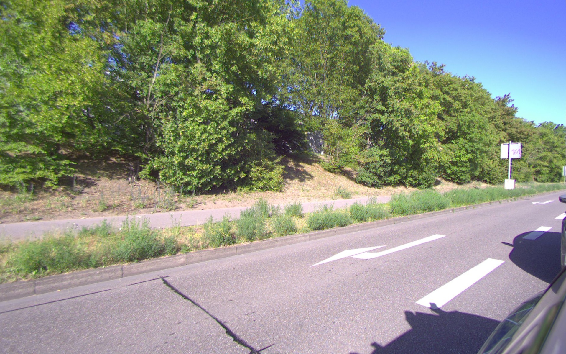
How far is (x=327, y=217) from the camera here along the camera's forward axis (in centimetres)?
765

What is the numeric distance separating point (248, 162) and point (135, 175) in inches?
172

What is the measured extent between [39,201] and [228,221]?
15.8 feet

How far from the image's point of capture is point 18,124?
27.4 ft

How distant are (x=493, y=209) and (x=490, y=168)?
2224cm

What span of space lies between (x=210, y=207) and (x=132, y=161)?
417 centimetres

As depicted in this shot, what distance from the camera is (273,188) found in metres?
13.3

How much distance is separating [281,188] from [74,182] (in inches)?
311

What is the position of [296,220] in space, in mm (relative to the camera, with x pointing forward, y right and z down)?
(8049, 484, 1242)

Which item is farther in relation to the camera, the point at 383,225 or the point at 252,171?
the point at 252,171

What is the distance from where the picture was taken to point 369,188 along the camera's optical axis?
57.1 ft

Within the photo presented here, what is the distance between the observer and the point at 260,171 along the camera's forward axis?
13.0 metres

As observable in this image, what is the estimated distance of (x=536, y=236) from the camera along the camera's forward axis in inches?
294

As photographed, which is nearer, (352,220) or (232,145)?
(352,220)

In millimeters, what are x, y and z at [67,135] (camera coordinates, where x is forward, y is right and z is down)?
(9799, -7097, -1223)

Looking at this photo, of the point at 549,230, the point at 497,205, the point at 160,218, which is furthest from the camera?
the point at 497,205

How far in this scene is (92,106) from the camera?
907cm

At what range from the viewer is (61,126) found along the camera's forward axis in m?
8.91

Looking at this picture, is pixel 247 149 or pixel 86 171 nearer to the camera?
pixel 86 171

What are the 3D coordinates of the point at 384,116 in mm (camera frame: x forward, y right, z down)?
(16366, 5891, -3060)

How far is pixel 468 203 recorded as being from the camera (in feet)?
46.8

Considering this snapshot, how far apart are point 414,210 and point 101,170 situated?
36.9 ft

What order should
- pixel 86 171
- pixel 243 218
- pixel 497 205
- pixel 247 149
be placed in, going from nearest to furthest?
pixel 243 218, pixel 86 171, pixel 247 149, pixel 497 205
